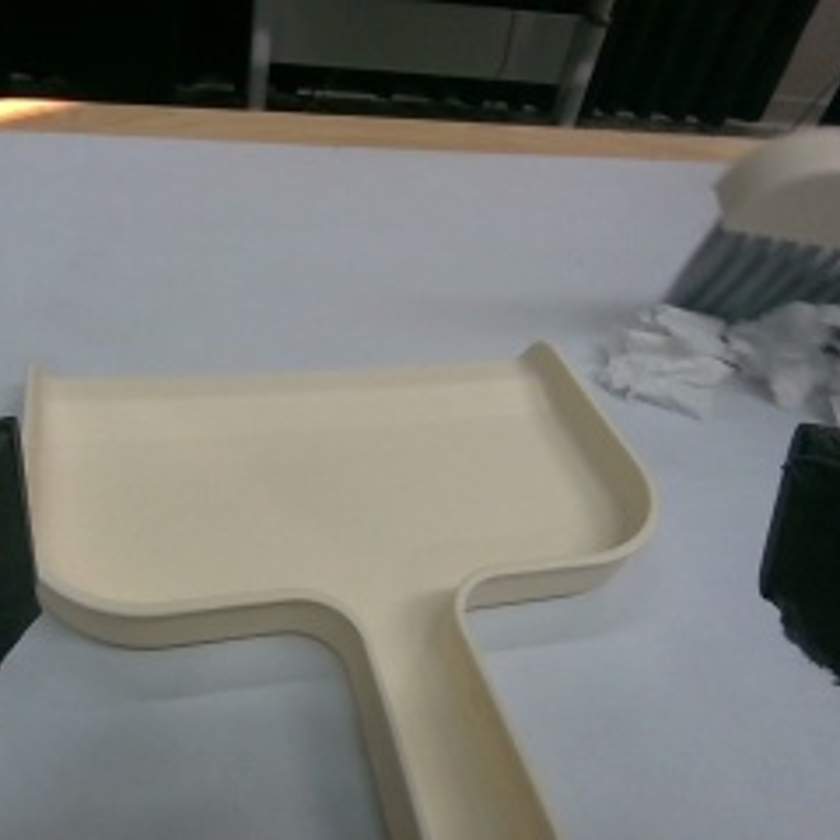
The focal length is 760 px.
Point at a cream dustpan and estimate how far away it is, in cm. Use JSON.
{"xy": [344, 505], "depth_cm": 21.9}
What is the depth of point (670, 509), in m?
0.238
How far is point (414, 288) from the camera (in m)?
0.314
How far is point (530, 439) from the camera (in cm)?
25.3
